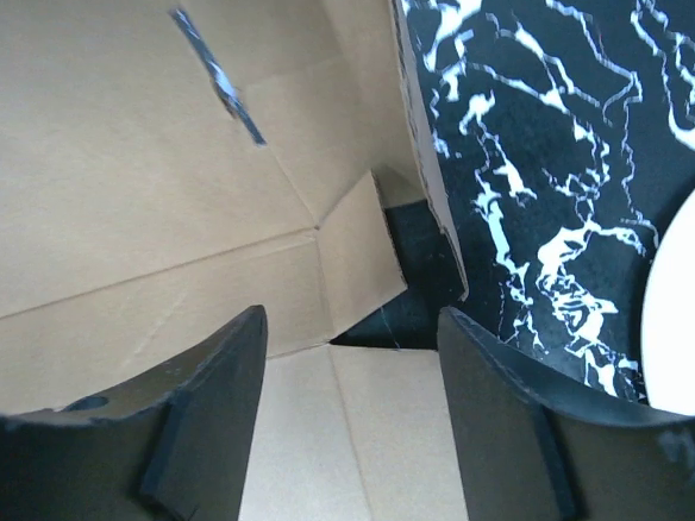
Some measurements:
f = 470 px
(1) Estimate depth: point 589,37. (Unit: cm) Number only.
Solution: 21.5
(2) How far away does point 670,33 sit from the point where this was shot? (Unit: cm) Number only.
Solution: 20.7
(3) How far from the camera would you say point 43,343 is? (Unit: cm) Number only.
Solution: 26.4
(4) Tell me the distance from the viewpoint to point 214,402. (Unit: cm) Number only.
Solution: 9.8
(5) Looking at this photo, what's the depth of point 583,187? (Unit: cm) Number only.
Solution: 21.0
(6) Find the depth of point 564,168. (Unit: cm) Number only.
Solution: 21.2
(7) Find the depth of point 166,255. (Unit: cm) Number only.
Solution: 24.1
